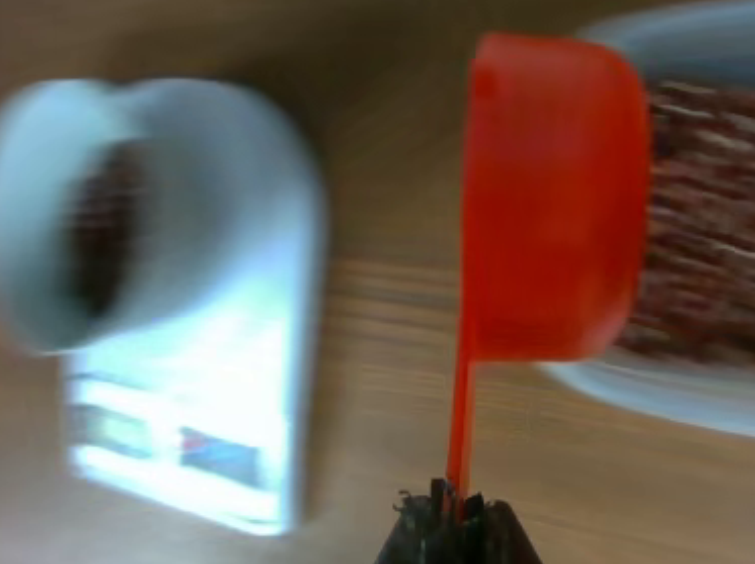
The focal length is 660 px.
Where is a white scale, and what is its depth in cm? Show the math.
Position in the image: (185, 366)
Edges: (119, 487), (157, 81)
Size in the image = sqrt((157 - 119)^2 + (487 - 81)^2) = 408 px
Real size: about 22.4 cm
Distance = focal length * real size / size in the image = 660 * 22.4 / 408 = 36.2 cm
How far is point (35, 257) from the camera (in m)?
0.324
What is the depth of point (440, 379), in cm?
30.1
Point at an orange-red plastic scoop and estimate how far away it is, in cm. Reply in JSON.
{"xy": [559, 134], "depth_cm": 9.8}
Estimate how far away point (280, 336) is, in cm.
31.2
